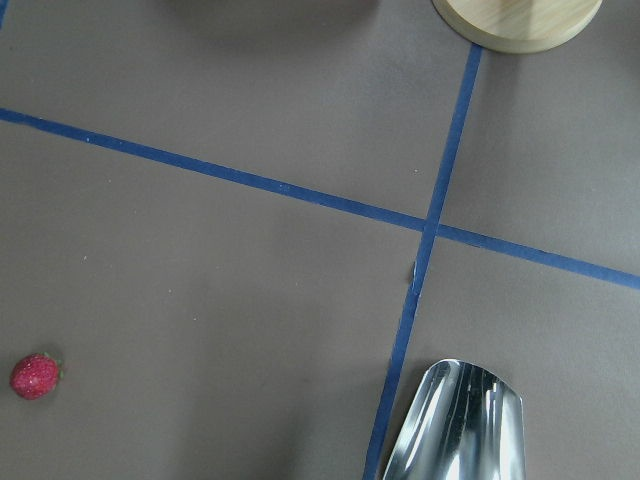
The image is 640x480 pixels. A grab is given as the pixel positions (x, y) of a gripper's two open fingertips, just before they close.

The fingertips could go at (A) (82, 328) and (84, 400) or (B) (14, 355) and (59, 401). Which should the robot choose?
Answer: B

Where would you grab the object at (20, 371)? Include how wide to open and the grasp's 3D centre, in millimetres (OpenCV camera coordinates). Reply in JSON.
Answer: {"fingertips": [[34, 340], [46, 409]], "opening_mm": 53, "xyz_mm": [-213, 104, 350]}

